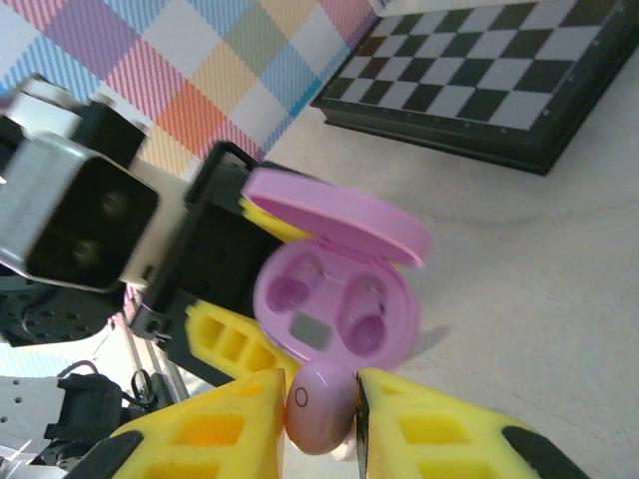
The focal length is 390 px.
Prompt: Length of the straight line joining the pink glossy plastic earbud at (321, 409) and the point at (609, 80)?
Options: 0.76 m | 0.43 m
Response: 0.43 m

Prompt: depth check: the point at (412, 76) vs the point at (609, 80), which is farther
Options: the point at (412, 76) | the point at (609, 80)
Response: the point at (412, 76)

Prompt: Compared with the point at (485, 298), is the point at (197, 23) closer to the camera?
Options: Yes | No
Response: No

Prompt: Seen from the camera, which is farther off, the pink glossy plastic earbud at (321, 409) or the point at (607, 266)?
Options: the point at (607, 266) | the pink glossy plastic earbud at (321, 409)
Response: the point at (607, 266)

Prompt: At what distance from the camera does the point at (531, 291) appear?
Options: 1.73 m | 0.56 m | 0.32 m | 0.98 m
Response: 0.32 m

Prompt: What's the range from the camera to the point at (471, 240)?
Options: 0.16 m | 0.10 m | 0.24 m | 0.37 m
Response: 0.37 m

